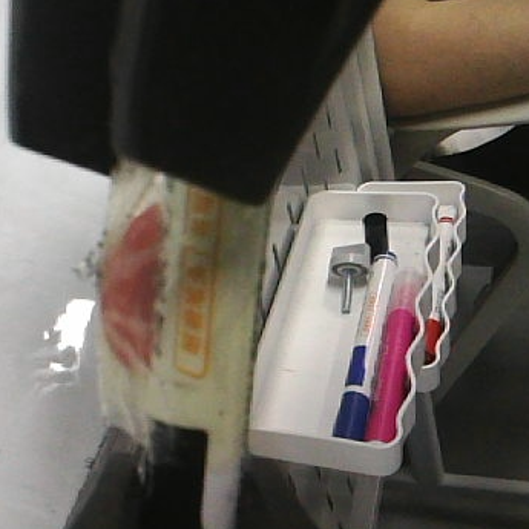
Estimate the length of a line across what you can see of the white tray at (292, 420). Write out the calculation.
Actual size ≈ 11.0 cm
Edge pixels: (274, 299), (448, 343)
Size in pixels = sqrt((448 - 274)^2 + (343 - 299)^2) = 179 px
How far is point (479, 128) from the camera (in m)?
0.658
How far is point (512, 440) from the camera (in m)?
1.134
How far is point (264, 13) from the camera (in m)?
0.073
